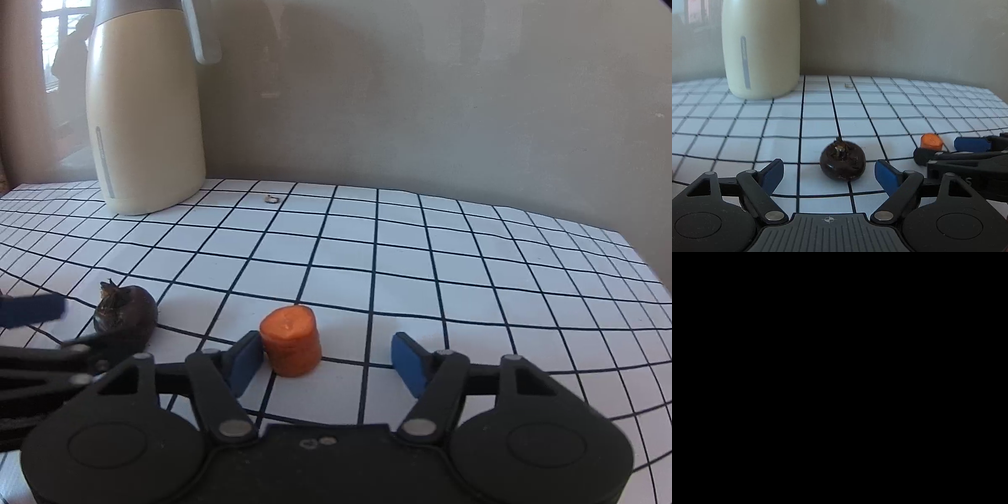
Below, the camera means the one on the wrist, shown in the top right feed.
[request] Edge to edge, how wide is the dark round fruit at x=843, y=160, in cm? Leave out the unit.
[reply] 4.2
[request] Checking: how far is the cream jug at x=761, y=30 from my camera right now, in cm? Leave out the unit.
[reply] 22.7
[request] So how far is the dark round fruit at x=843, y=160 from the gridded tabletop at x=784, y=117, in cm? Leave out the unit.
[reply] 12.6
